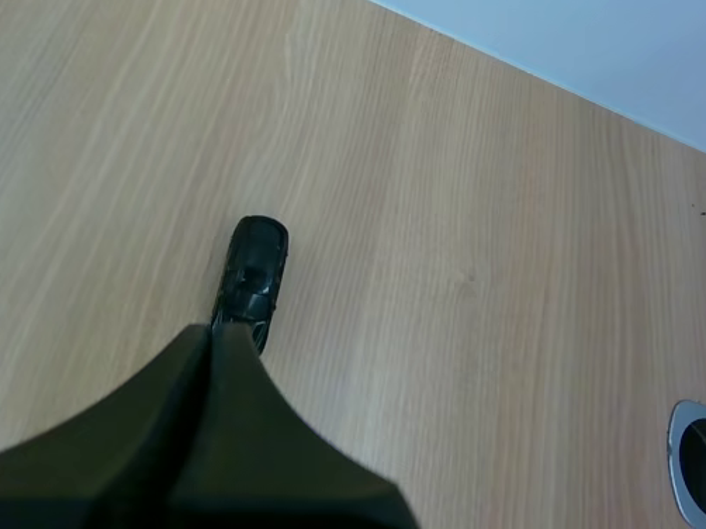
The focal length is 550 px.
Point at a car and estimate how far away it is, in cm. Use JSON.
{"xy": [253, 263], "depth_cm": 25.5}
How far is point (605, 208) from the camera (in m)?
0.36
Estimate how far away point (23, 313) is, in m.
0.24
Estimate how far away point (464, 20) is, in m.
0.36
